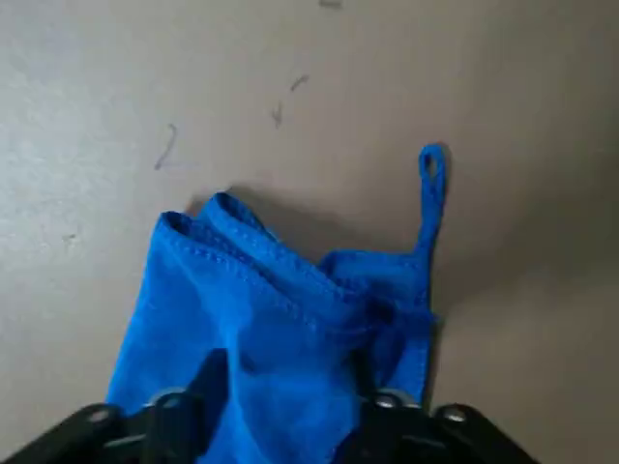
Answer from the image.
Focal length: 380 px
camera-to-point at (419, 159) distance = 148 mm
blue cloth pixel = (271, 320)
